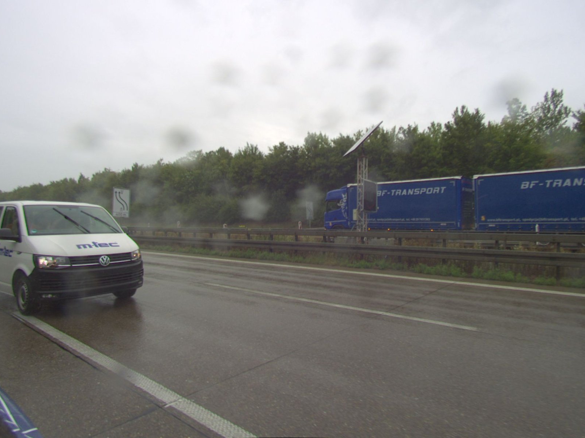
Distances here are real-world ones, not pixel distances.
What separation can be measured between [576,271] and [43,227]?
1270 cm

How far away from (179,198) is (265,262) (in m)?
57.6

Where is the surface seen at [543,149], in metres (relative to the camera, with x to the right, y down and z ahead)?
(22.97, -6.21, 33.63)

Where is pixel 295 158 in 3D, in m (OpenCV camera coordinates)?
(0.39, -7.95, 49.33)

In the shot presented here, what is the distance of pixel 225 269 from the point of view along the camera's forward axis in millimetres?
11253

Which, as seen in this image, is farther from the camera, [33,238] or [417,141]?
[417,141]

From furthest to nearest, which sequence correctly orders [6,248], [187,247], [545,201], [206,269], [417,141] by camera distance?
[417,141] > [545,201] > [187,247] > [206,269] > [6,248]

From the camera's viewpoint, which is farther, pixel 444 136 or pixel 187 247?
pixel 444 136

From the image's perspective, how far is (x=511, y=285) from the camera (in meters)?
8.37

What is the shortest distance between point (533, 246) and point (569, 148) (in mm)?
27933

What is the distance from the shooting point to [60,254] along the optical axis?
694 cm

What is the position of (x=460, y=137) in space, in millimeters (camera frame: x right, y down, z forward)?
(16360, -7693, 35582)

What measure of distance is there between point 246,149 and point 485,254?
53037 millimetres

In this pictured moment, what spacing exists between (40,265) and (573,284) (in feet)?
35.4

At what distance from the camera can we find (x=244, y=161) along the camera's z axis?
55615 mm

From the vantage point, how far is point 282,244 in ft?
45.9

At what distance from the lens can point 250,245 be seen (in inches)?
597

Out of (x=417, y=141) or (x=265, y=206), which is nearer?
(x=417, y=141)

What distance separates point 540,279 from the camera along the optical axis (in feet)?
27.3

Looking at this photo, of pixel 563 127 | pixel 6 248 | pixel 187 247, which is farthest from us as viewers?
pixel 563 127

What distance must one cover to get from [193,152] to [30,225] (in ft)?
206

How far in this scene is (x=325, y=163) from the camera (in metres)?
44.0

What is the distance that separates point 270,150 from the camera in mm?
55182
